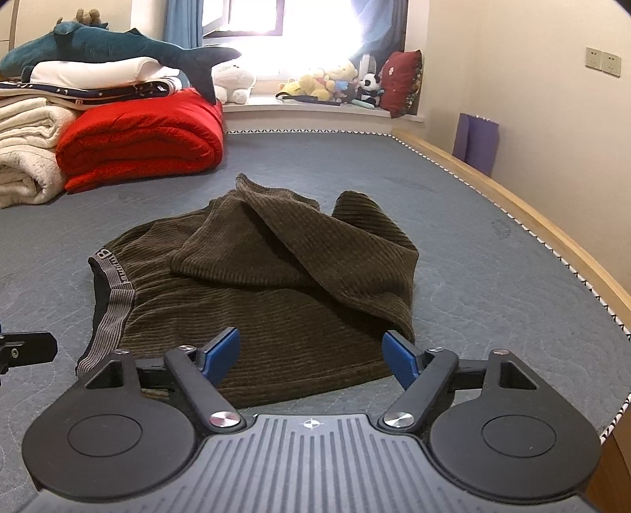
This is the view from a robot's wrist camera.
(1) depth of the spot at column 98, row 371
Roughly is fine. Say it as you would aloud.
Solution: Seventy millimetres.
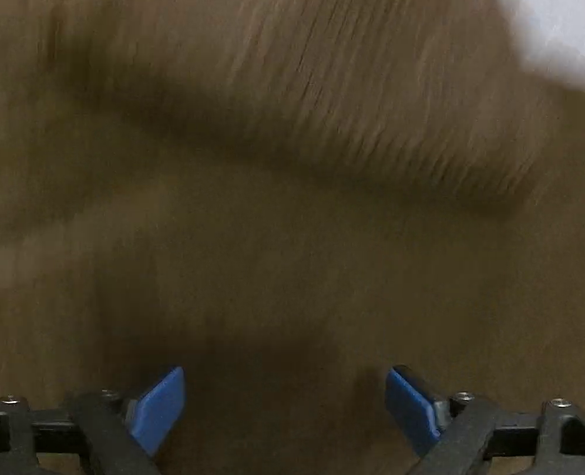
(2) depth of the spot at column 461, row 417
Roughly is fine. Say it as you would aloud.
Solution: Eighty-nine millimetres.
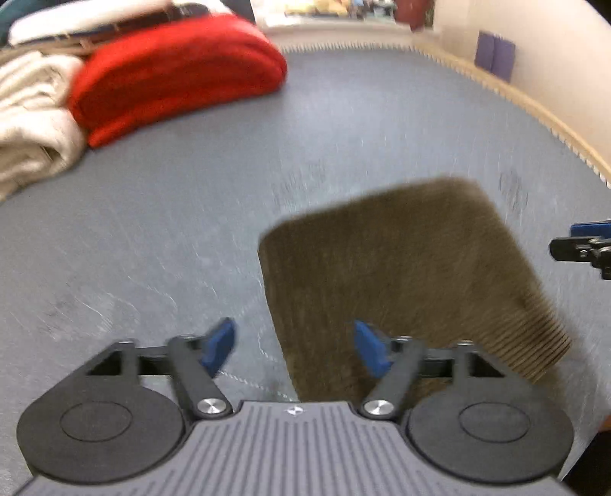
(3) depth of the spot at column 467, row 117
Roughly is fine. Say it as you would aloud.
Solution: Five hundred thirty-four millimetres.
